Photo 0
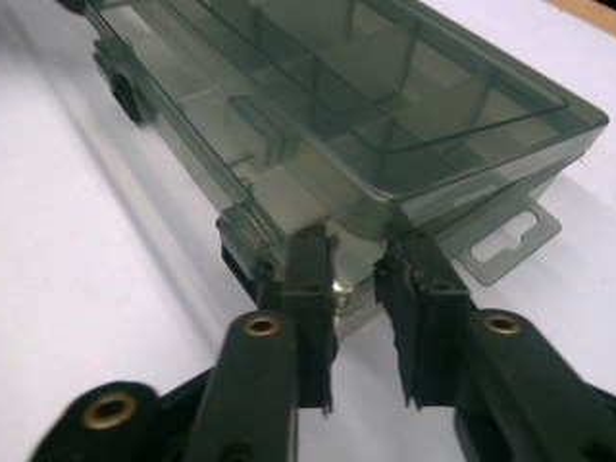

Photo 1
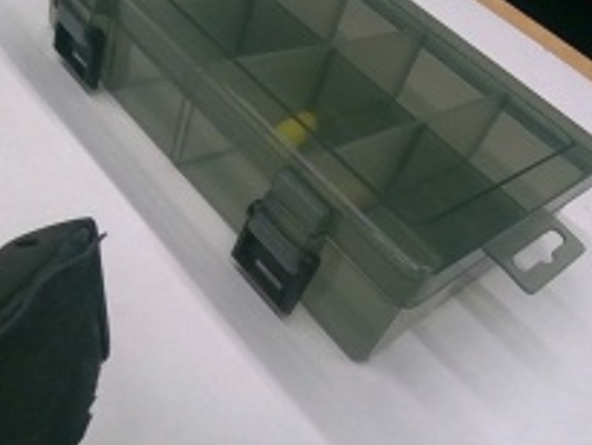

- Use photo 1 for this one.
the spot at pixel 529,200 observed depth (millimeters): 198
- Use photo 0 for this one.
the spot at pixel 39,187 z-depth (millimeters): 181
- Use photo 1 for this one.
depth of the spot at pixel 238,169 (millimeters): 197
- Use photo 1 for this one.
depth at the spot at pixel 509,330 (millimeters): 221
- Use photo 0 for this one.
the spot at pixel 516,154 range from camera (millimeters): 136
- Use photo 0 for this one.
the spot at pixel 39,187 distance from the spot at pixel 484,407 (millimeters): 189
